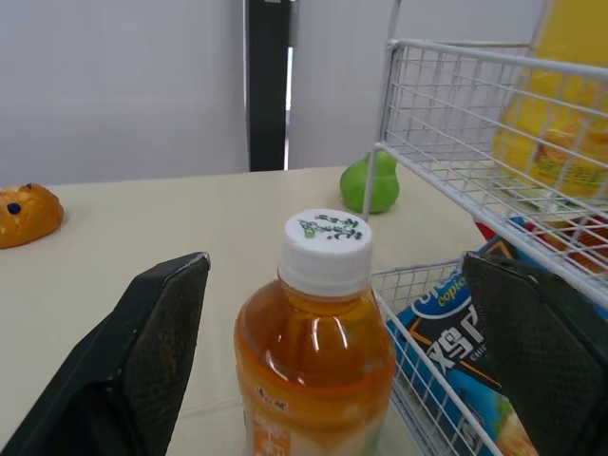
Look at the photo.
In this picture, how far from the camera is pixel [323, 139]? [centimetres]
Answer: 75.1 centimetres
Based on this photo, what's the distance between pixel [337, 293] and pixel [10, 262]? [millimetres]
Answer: 370 millimetres
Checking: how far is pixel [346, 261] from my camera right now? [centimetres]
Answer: 10.9 centimetres
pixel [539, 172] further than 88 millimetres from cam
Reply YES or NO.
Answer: YES
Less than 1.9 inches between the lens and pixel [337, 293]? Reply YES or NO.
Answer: NO
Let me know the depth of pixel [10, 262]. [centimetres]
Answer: 34.7 centimetres
